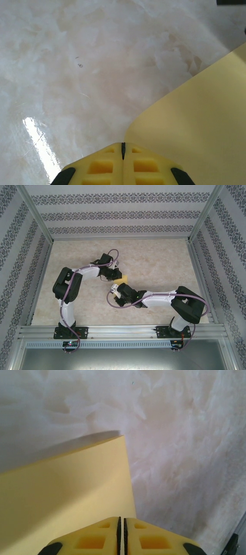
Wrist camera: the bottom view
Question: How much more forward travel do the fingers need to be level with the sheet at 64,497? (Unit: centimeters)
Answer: 1.5 centimeters

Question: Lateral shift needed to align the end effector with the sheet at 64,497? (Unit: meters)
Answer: 0.036 meters to the left

